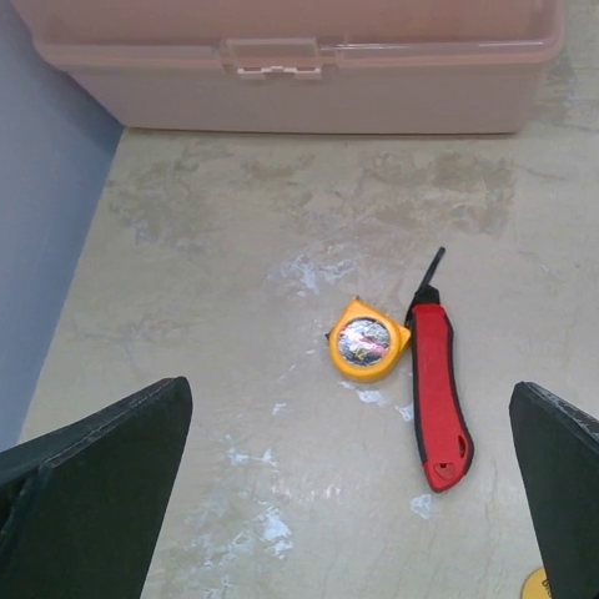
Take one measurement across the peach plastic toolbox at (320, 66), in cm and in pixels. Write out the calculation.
Physical span ~ 40.1 cm
Endpoints: (56, 66), (544, 66)
Apparent span = 544 - 56 = 488 px
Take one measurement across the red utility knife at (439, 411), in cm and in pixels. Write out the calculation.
Physical span ~ 16.5 cm
Endpoints: (421, 281), (451, 487)
Apparent span = sqrt((451 - 421)**2 + (487 - 281)**2) = 208 px
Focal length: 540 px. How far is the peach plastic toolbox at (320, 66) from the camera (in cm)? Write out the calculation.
Depth = focal length * physical span / apparent span = 540 * 40.1 / 488 = 44.4 cm
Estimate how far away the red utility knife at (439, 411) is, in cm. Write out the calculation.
Depth = focal length * physical span / apparent span = 540 * 16.5 / 208 = 42.8 cm
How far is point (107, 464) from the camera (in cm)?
10.1
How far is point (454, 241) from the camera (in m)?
0.469
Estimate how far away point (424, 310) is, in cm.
43.2
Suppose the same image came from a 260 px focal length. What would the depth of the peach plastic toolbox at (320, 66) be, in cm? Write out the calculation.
Depth = focal length * physical span / apparent span = 260 * 40.1 / 488 = 21.4 cm
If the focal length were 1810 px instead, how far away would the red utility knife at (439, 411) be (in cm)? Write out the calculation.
Depth = focal length * physical span / apparent span = 1810 * 16.5 / 208 = 143.6 cm
